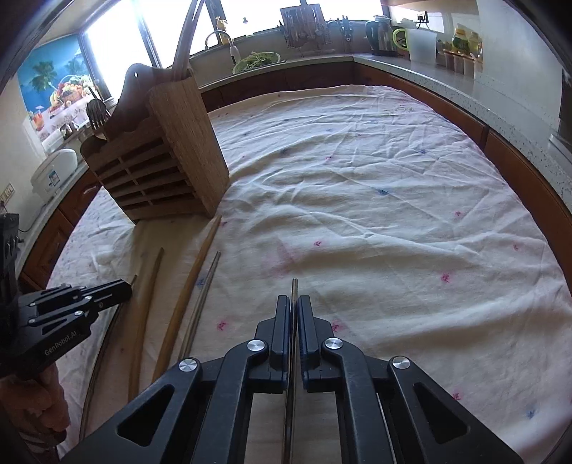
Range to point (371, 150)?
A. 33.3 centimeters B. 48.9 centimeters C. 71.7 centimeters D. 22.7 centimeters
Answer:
D
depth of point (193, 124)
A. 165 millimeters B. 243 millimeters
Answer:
A
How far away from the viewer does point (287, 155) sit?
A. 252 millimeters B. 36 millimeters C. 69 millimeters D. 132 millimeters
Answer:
A
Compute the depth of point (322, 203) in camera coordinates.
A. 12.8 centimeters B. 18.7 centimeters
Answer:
B
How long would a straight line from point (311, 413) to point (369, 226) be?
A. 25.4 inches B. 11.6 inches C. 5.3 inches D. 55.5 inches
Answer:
C
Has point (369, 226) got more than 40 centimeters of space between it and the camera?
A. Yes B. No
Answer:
B
